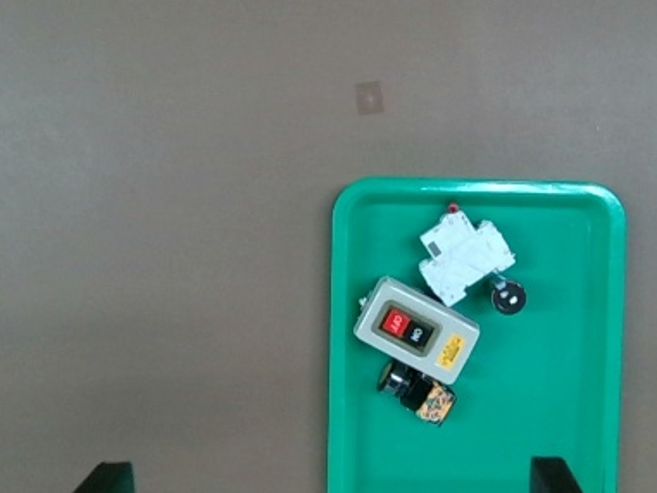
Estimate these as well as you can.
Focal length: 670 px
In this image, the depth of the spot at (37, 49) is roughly twenty-four inches.
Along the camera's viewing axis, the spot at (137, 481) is twenty-six inches out.
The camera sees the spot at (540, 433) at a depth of twenty-four inches.
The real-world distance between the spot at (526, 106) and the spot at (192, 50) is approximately twelve inches.
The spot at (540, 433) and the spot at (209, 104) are seventeen inches apart.
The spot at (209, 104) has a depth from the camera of twenty-four inches.
